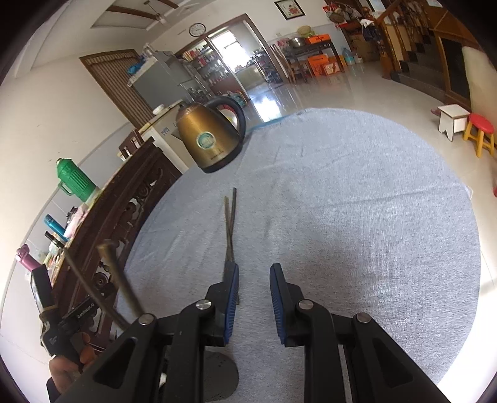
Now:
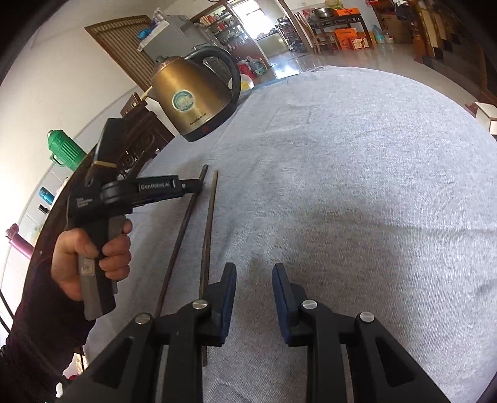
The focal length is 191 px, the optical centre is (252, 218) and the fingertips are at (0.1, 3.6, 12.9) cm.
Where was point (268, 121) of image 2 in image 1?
[274, 156]
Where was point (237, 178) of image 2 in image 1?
[262, 194]
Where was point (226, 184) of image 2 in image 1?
[254, 200]
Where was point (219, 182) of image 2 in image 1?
[247, 199]
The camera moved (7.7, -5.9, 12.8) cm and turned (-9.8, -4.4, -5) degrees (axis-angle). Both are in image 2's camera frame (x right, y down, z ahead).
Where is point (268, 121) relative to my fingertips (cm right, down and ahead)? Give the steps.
Match in image 1: (274, 156)
Lens distortion: small
Corrected for the turn = (274, 156) rotated by (9.8, 4.4, 5) degrees = (299, 119)
Parallax in x = 299 - 268 = 31 px
Pixels from centre = 299 - 252 = 47 px
Depth = (focal length × move right - pixels from centre × move ahead) / parallax = (191 × 7.7 - 47 × 12.8) / 31 = (1470.7 - 601.6) / 31 = 869.1 / 31 = 28.0 cm
Right of the camera ≈ 2.6 cm
Down from the camera ≈ -15.8 cm
From the fingertips = (right, down, depth) - fingertips = (2.6, -15.8, 28.0) - (0.1, 3.6, 12.9) = (2.5, -19.4, 15.1) cm
Between the fingers? no
